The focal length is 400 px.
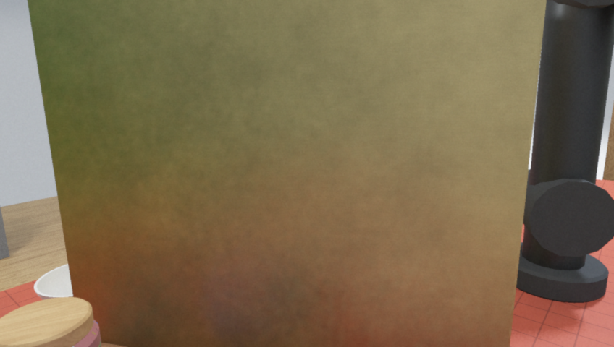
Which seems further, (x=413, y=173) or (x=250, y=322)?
(x=250, y=322)

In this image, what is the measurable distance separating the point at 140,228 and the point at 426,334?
299 mm

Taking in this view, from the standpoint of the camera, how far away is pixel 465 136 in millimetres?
317

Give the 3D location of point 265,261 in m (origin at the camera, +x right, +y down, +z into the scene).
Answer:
(-0.040, 0.085, 0.385)

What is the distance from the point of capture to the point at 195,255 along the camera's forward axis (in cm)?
40.3

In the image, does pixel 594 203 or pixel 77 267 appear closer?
pixel 77 267

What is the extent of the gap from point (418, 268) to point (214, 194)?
7.85 inches

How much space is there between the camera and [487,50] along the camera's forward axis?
0.301 meters

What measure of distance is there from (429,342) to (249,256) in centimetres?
18.4

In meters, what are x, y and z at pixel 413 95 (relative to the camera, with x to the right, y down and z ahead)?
(0.085, -0.063, 0.320)

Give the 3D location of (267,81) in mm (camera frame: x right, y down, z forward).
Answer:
(-34, -80, 347)

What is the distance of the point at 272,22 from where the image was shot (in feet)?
1.100

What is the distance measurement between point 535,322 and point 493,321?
192mm

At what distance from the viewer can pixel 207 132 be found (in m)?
0.371

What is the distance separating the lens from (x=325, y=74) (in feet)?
1.095

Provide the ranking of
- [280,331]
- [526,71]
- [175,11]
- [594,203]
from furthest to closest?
[594,203], [280,331], [175,11], [526,71]

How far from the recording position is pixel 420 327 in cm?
36.1

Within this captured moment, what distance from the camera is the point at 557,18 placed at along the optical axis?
19.61 inches

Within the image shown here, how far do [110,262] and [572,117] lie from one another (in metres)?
0.578

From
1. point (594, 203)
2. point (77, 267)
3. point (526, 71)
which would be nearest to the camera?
point (526, 71)

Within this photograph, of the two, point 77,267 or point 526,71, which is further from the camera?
point 77,267

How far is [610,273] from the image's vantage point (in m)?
0.607

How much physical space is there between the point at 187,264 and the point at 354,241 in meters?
0.176
